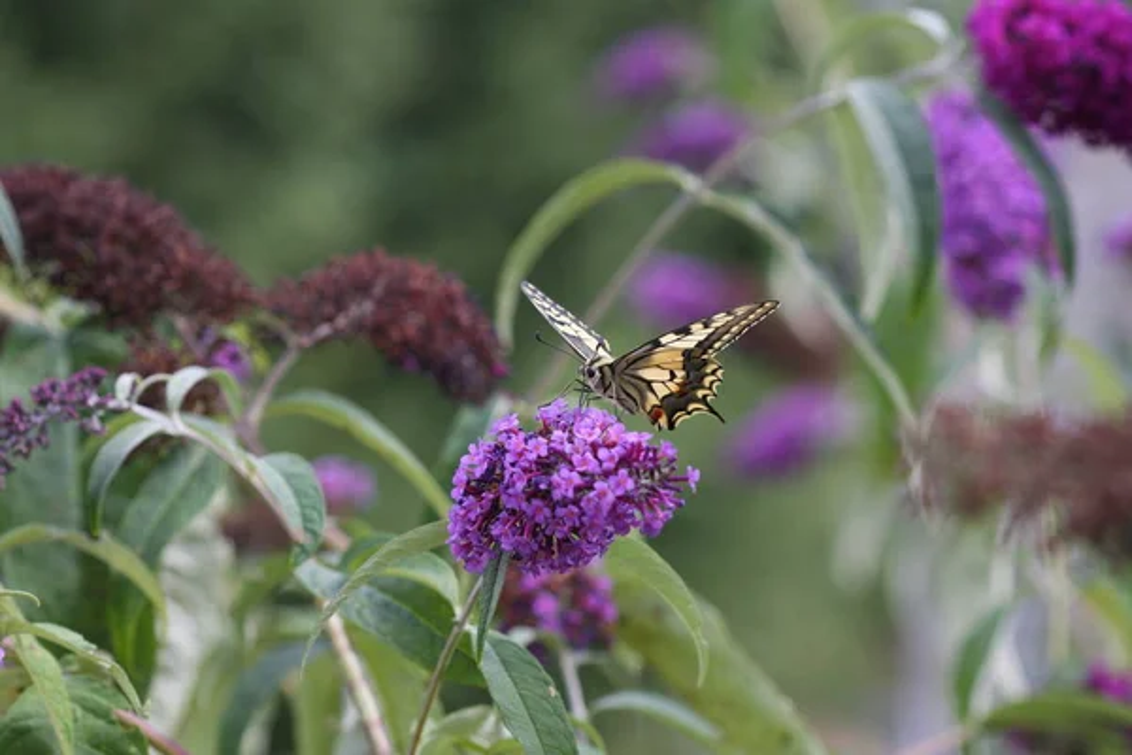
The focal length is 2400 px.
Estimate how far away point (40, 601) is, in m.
0.638
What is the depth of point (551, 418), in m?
0.543
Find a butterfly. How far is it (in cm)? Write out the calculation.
Location: (657, 361)
Edges: (540, 314), (721, 367)
Apparent size = sqrt((721 - 540)**2 + (367 - 314)**2) = 189 px
Physical size ~ 4.9 cm
Distance = focal length * physical size / apparent size = 2400 * 4.9 / 189 = 62.2 cm
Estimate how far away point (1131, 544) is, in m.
0.848
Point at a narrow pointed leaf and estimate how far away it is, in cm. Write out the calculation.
Location: (902, 168)
Edges: (878, 80), (923, 301)
Apparent size = sqrt((923 - 878)**2 + (301 - 80)**2) = 226 px
Physical size ~ 6.7 cm
Distance = focal length * physical size / apparent size = 2400 * 6.7 / 226 = 71.2 cm
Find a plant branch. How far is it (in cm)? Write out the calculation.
Location: (717, 178)
Edges: (529, 393), (959, 46)
Apparent size = sqrt((959 - 529)**2 + (393 - 46)**2) = 553 px
Physical size ~ 17.3 cm
Distance = focal length * physical size / apparent size = 2400 * 17.3 / 553 = 75.1 cm
